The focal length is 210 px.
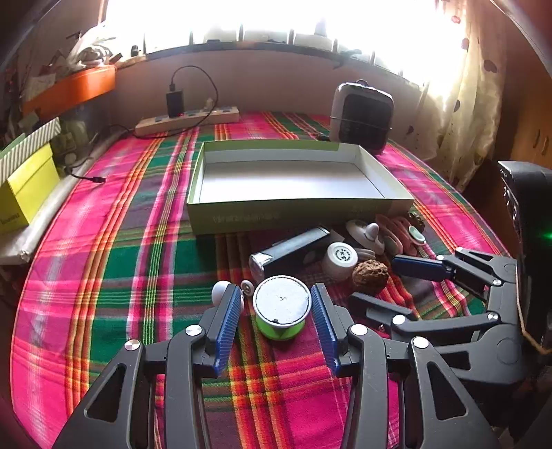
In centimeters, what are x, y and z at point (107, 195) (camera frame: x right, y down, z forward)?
(-23.4, -5.5, 22.5)

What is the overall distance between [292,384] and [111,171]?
14.96 inches

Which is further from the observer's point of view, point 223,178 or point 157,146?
point 157,146

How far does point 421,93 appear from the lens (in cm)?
53.8

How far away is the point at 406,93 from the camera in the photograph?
547mm

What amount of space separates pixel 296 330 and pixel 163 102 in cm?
62.5

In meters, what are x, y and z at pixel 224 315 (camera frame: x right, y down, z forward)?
(-0.023, 0.036, 0.088)

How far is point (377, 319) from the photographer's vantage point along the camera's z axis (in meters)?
0.11

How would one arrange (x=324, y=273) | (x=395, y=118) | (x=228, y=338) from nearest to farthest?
(x=228, y=338) → (x=324, y=273) → (x=395, y=118)

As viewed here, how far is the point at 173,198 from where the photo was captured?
22.4 cm

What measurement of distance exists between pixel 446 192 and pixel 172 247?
478 mm

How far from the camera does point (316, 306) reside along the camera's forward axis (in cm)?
10.4

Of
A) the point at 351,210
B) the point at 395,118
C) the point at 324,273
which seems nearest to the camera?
the point at 324,273

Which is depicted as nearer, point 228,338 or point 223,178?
point 228,338

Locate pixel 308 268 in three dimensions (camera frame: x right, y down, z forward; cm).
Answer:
(2.7, 2.8, 17.4)

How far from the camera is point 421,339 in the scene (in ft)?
0.21

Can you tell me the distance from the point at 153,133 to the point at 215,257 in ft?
1.35

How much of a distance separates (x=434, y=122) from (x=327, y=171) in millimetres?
672

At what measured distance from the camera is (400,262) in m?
0.17

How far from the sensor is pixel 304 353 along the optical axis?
4.89 inches

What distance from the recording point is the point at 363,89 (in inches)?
11.22

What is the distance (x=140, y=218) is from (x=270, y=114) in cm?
47.9
